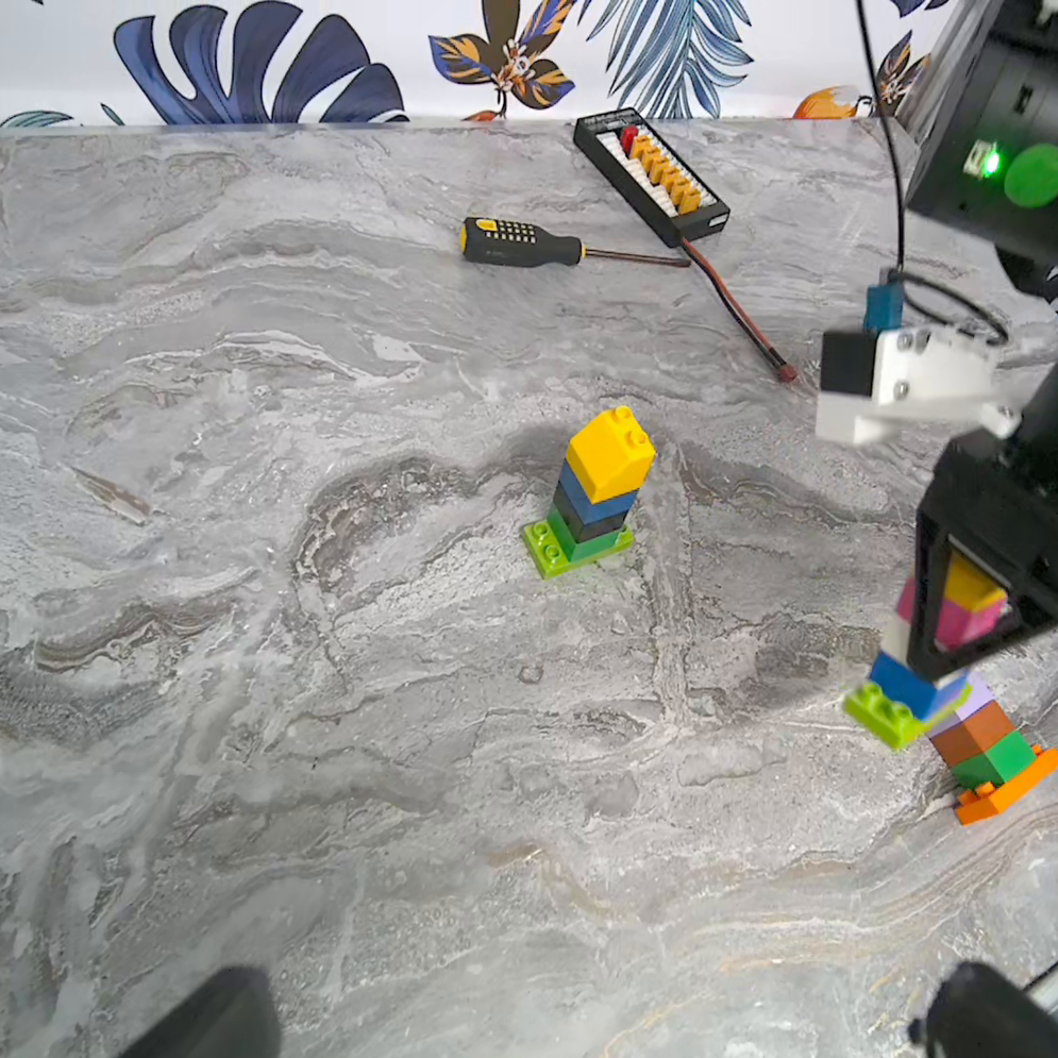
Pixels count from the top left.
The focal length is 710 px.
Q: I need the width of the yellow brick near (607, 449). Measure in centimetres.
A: 4.2
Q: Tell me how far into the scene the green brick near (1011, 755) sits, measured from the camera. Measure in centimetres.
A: 41.0
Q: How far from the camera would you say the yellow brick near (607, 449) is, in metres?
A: 0.369
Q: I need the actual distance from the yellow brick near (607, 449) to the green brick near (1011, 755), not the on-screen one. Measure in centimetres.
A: 28.4
